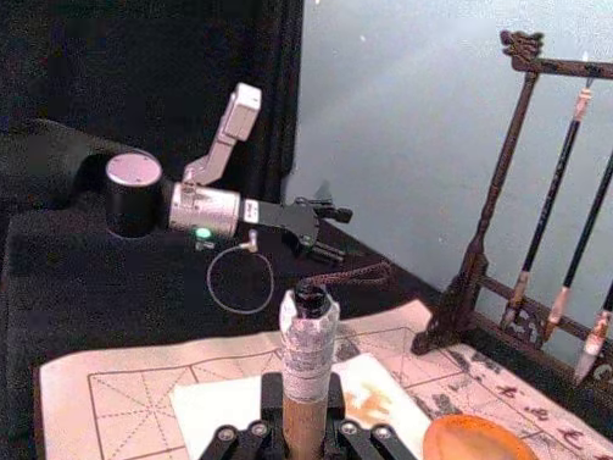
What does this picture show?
It shows your gripper holding a wrapped cylindrical object over a calligraphy table, with a rack of brushes on the right and another robot arm in the background.
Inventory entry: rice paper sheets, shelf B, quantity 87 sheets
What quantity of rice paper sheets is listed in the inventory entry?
87 sheets
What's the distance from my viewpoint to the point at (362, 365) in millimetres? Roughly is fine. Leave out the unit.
534
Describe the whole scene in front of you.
Your gripper is holding an upright cylindrical object with a tan lower part, a clear wrapped upper part and a dark top, above a table with a gridded practice sheet and a white paper bearing orange marks. On the right, long brushes hang from a dark carved wooden rack, and an orange round object sits near the bottom. Behind the table, another robot arm with a gripper and a green light stands out against black fabric and a pale blue-grey wall.
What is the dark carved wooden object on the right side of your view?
A rack for hanging brushes
